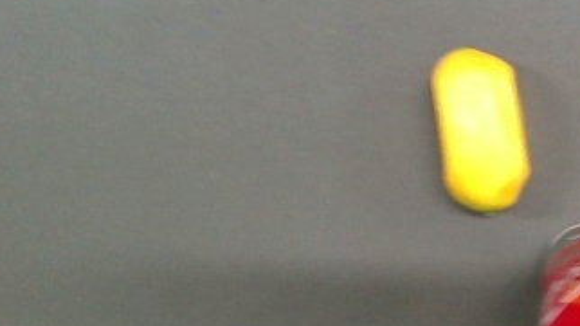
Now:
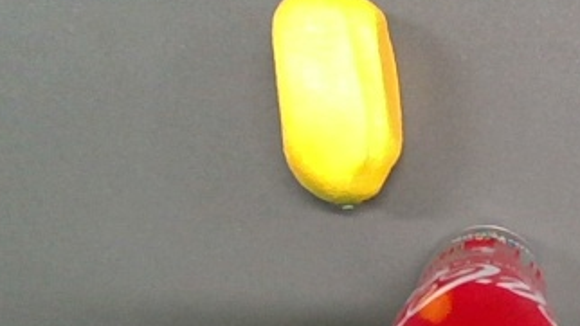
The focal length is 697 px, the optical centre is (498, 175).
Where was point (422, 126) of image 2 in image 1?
[540, 148]
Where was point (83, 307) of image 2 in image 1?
[291, 290]
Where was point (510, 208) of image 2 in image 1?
out of view
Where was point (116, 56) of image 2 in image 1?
[308, 104]
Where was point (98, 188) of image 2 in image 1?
[298, 202]
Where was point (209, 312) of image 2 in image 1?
[384, 292]
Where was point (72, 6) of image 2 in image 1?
[275, 67]
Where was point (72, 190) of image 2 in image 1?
[280, 204]
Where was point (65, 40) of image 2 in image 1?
[271, 93]
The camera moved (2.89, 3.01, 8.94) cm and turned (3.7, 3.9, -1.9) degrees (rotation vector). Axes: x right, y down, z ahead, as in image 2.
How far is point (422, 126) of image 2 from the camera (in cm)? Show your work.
Match in image 1: (540, 148)
Lens distortion: small
Without the rotation = (540, 148) rotated by (-3.7, -3.9, 1.9) degrees = (493, 194)
Disparity in x = 493 - 422 = 71 px
Pixels from centre = 493 - 498 = -5 px
Depth = (focal length · move right - pixels from centre · move ahead) / disparity = (697 · 2.89 - (-5) · 8.94) / 71 = (2014.33 - (-44.7)) / 71 = 2059.03 / 71 = 29.0 cm
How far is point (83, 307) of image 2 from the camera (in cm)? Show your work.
Match in image 1: (291, 290)
Lens distortion: small
Without the rotation = (291, 290) rotated by (-3.7, -3.9, 1.9) degrees = (231, 332)
Disparity in x = 231 - 83 = 148 px
Pixels from centre = 231 - 498 = -267 px
Depth = (focal length · move right - pixels from centre · move ahead) / disparity = (697 · 2.89 - (-267) · 8.94) / 148 = (2014.33 - (-2386.98)) / 148 = 4401.31 / 148 = 29.7 cm
